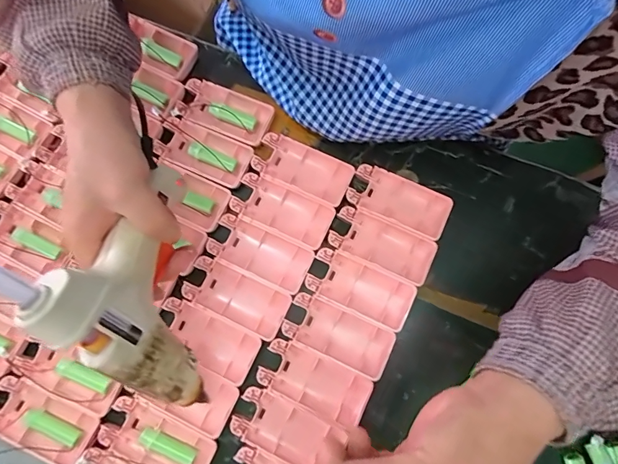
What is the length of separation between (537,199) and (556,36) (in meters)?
0.210

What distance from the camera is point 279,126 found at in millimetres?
399

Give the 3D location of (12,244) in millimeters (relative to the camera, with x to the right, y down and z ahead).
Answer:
(-277, 11, 367)

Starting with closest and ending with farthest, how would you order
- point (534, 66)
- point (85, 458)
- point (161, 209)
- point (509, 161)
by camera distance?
point (534, 66), point (161, 209), point (85, 458), point (509, 161)

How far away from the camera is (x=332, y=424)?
330 mm

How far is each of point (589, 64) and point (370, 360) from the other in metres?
0.264

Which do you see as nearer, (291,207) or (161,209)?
(161,209)

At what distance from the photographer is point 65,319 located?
0.212 m

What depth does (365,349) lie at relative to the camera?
1.157 ft

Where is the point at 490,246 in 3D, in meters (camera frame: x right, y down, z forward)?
(0.174, 0.014, 0.377)

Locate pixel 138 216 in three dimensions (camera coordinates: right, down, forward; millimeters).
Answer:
(-109, -10, 252)

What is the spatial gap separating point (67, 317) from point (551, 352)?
0.270 meters

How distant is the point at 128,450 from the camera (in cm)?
33.2

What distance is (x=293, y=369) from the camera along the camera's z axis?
1.154 ft

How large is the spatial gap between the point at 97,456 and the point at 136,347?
144 millimetres

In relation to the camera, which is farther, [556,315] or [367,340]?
[367,340]

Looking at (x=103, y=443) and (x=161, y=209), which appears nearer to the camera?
(x=161, y=209)

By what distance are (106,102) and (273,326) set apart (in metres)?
0.218

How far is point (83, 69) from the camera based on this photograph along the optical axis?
0.859ft

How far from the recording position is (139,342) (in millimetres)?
255

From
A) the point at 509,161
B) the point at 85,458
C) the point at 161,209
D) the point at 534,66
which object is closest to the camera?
the point at 534,66

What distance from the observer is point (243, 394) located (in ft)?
1.099

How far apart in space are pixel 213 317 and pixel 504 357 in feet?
0.764
